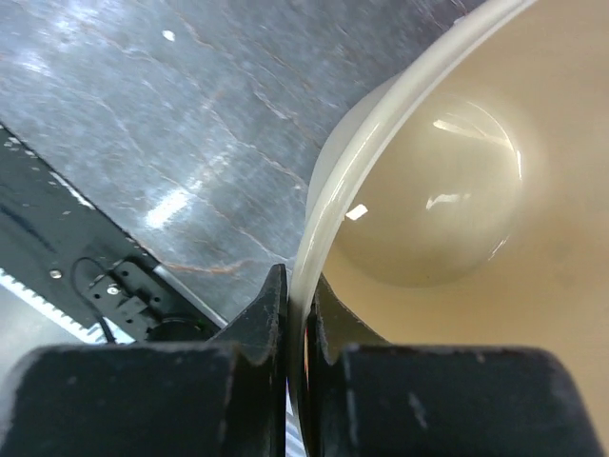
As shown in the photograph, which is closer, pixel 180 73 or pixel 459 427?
pixel 459 427

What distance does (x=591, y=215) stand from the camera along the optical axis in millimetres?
198

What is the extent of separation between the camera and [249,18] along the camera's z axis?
282 millimetres

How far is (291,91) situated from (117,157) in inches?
6.25

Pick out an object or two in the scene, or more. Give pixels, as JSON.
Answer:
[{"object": "trash bin", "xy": [381, 125]}]

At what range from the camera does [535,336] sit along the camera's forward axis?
0.20 m

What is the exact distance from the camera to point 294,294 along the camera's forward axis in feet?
0.34

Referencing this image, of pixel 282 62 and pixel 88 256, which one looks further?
pixel 88 256

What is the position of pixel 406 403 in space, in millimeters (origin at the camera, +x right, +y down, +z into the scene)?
(9, 14, 31)

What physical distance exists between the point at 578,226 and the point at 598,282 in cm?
3.1

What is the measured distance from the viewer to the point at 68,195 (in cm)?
32.7

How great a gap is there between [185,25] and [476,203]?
0.806 ft

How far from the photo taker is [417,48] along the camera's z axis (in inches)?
11.85

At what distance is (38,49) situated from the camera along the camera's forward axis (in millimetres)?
278

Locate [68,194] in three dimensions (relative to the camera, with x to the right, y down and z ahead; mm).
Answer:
(-207, -31, 327)

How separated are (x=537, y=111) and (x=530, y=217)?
0.202 feet

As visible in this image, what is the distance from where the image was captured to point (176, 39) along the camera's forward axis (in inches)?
11.15

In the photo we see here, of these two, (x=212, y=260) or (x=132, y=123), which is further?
(x=212, y=260)
